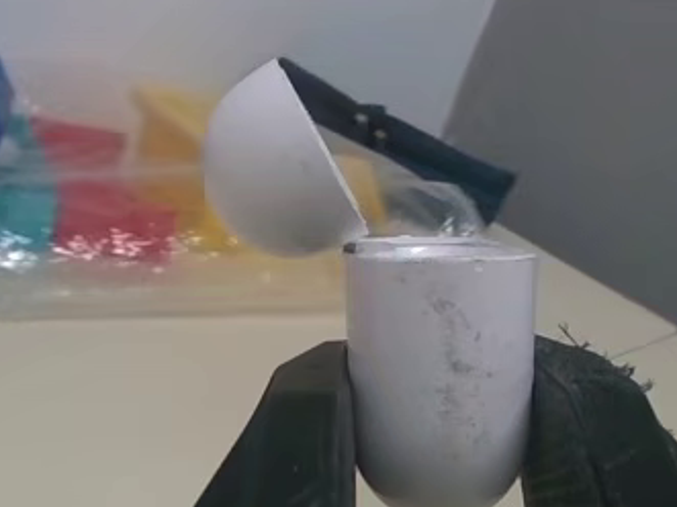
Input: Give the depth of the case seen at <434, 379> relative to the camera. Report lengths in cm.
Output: Maybe 7.9 centimetres.
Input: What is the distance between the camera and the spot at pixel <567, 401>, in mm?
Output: The depth is 78 millimetres.
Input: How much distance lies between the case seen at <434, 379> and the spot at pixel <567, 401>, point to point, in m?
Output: roughly 0.013 metres
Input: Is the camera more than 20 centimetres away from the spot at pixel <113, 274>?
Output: Yes
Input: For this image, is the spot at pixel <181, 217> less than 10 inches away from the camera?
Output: No
